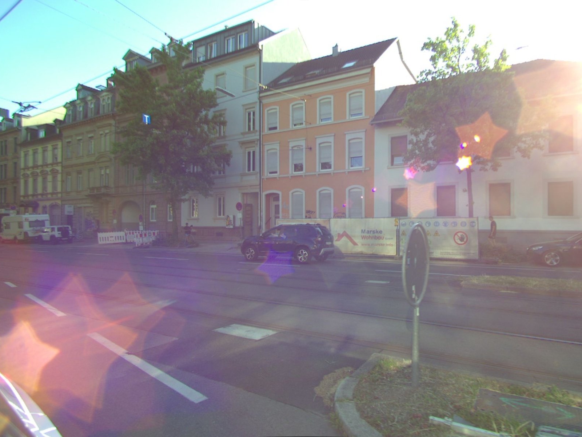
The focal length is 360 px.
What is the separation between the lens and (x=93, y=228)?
4013 cm

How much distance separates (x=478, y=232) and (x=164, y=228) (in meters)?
27.8

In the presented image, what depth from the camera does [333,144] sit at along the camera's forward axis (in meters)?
25.2

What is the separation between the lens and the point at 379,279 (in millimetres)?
10148

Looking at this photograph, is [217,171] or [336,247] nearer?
[336,247]

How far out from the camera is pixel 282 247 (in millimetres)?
15198

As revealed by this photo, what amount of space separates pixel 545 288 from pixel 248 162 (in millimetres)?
25846

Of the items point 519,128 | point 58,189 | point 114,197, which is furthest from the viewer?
point 58,189

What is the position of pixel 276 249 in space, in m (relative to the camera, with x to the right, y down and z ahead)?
(-0.59, 1.28, 15.33)

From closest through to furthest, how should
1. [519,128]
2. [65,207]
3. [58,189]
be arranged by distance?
1. [519,128]
2. [65,207]
3. [58,189]

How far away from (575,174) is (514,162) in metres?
2.83

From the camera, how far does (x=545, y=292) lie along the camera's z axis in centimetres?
771

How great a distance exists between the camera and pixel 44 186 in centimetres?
4752

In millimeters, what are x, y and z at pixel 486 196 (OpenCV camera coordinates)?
(11020, -1211, 19991)

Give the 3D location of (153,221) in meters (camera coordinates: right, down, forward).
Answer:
(-13.25, 0.30, 35.82)

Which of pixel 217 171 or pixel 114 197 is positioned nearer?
pixel 217 171

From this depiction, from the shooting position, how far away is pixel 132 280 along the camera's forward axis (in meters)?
10.5

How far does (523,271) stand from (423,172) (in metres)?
11.1

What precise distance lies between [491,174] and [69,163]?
44.5 metres

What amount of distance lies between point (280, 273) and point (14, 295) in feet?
22.5

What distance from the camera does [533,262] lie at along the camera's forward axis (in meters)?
15.1

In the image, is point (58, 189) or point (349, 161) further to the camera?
point (58, 189)

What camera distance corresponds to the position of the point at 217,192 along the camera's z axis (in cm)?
3104
